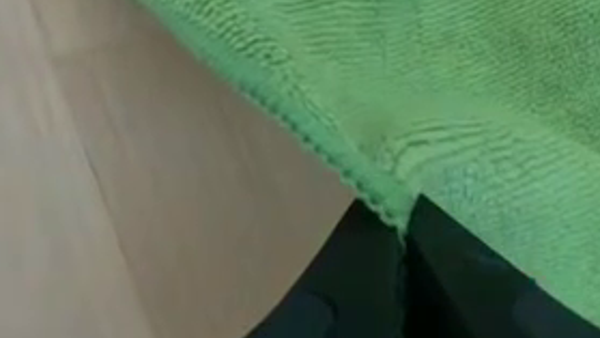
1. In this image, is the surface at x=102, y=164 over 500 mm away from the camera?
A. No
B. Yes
A
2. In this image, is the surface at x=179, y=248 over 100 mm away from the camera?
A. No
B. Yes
B
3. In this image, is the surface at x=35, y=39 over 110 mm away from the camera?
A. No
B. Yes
B
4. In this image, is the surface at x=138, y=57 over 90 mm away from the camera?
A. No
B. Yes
B
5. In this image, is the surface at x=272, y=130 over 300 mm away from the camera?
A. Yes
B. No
B
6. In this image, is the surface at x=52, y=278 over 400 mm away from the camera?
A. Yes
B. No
B
